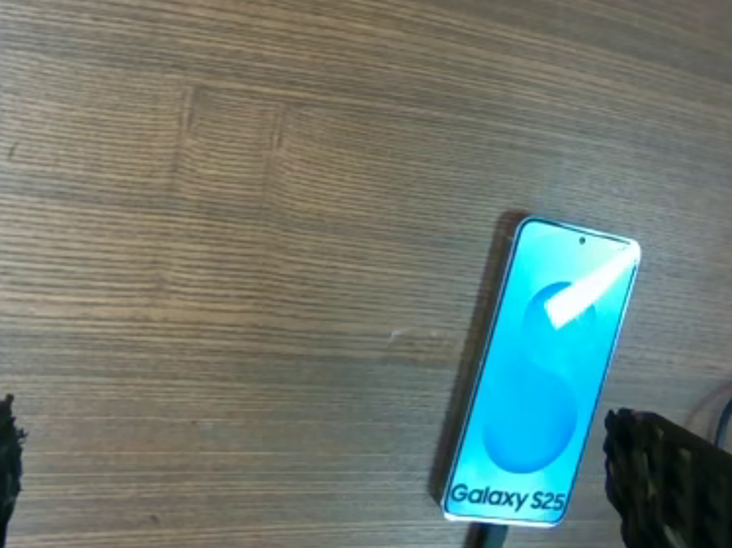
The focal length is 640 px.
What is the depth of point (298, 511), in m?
0.282
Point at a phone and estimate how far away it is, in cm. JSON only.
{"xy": [570, 273], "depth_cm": 29.5}
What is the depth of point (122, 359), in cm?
25.1
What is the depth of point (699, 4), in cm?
30.8
